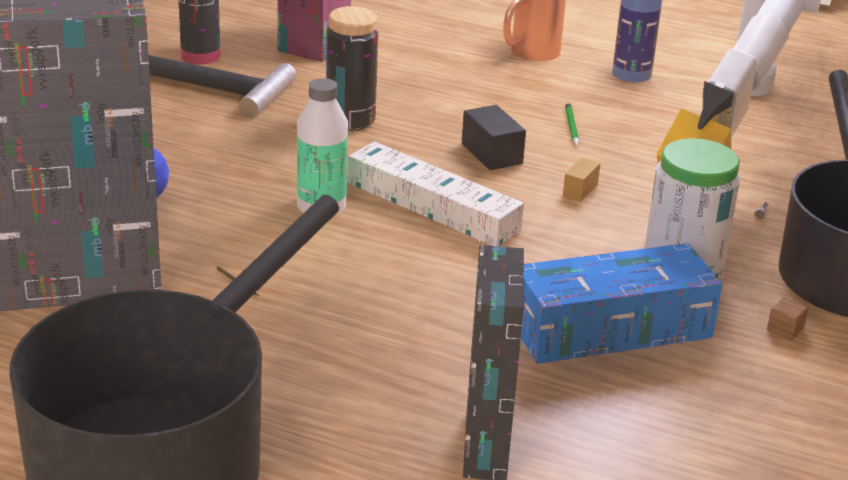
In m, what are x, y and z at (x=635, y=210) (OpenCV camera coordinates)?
(0.237, -0.033, 1.661)

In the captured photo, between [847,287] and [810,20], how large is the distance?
30.71 inches

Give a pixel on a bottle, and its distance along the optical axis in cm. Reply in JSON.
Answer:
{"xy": [322, 147], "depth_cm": 157.3}

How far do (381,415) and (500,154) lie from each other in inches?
19.06

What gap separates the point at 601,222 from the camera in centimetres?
163.5

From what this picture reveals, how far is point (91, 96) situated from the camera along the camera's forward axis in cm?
134.2

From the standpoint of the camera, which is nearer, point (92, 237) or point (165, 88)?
point (92, 237)

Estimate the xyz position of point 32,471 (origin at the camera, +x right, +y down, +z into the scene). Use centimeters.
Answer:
(-31.1, 18.4, 117.6)

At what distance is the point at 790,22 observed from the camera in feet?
5.425

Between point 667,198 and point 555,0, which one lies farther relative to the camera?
point 555,0

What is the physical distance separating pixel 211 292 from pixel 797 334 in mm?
584

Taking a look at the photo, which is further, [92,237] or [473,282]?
[473,282]

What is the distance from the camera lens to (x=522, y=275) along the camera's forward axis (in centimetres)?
120.5

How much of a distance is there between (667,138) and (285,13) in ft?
2.007

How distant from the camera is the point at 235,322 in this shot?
125.2cm

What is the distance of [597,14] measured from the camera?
2137 millimetres

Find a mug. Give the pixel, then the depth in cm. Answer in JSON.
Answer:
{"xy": [535, 28], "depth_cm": 196.6}

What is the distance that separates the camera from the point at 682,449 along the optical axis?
130.7cm

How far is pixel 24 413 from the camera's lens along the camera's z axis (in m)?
1.142
